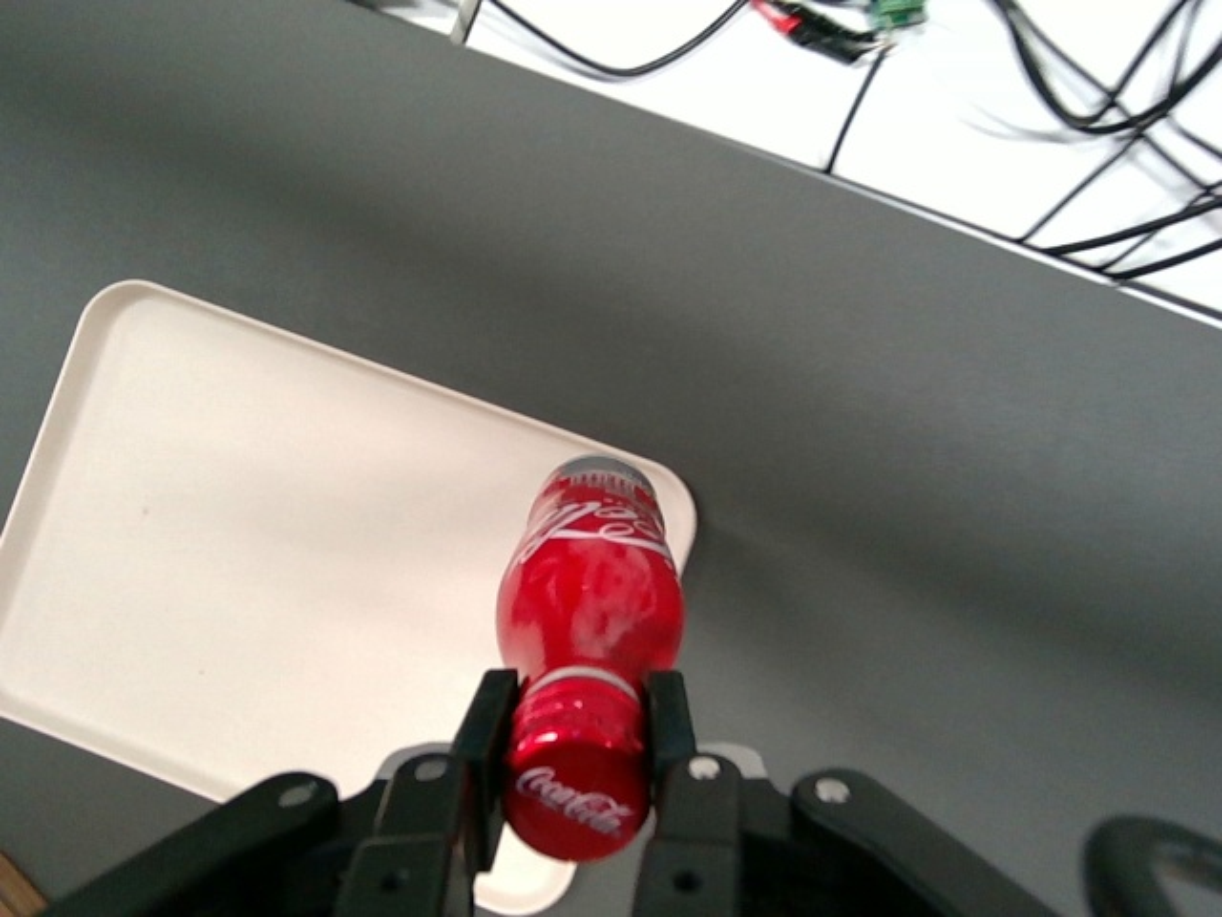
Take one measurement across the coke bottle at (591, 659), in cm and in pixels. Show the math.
Real span: about 4.2 cm
Opposite edges: (503, 659), (676, 659)
Span in pixels = 676 - 503 = 173 px
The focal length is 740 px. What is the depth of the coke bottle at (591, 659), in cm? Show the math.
Depth = focal length * real span / span in pixels = 740 * 4.2 / 173 = 18.0 cm
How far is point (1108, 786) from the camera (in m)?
0.408
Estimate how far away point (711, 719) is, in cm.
41.8
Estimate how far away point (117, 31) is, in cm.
44.1
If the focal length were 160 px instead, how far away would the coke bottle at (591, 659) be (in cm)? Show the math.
Depth = focal length * real span / span in pixels = 160 * 4.2 / 173 = 3.9 cm
